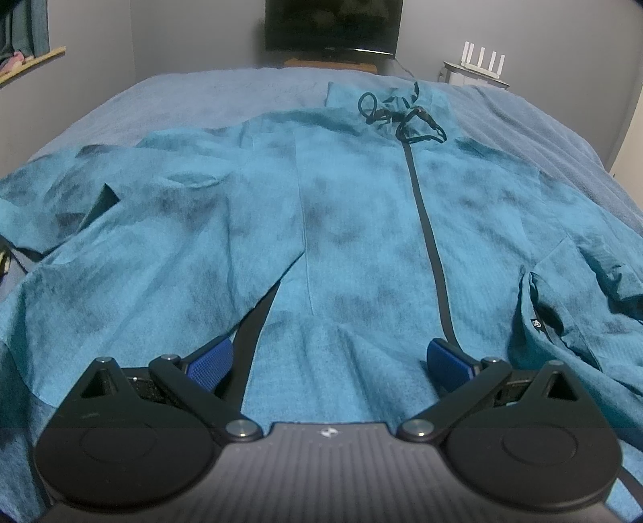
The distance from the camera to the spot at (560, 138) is 614 millimetres.
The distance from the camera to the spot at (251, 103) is 610 millimetres.
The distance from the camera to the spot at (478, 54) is 1384 millimetres.
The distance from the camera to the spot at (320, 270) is 250 millimetres.
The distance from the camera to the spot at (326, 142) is 416 millimetres.
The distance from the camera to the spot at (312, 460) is 53 millimetres.
